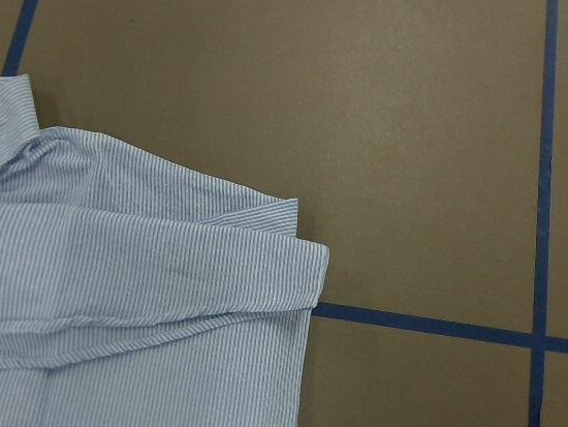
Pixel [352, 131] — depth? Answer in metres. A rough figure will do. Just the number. 0.35
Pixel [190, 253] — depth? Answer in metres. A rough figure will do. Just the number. 0.31
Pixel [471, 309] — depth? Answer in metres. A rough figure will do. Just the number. 0.33
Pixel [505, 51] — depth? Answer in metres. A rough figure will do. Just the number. 0.37
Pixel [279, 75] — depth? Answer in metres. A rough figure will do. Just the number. 0.35
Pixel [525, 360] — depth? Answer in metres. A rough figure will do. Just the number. 0.32
